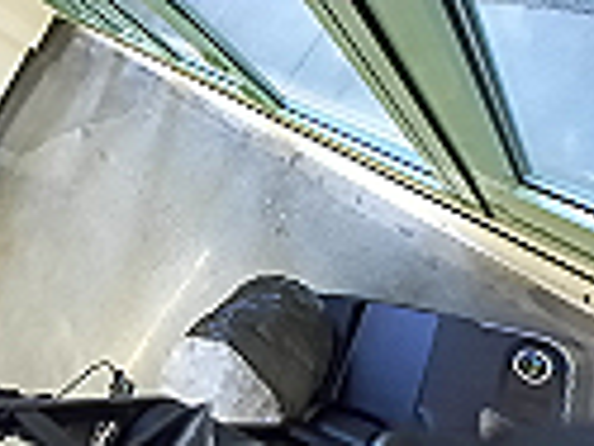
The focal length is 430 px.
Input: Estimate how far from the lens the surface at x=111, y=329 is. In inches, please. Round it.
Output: approximately 71 in
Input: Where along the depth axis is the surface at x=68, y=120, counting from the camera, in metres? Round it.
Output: approximately 2.84 m
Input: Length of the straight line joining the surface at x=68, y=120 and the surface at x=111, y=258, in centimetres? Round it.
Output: approximately 137 cm
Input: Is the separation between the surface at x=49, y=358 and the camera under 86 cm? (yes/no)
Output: no
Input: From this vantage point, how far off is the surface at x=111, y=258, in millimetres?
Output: approximately 1982 mm
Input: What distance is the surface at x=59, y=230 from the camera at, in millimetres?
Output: approximately 2376 mm
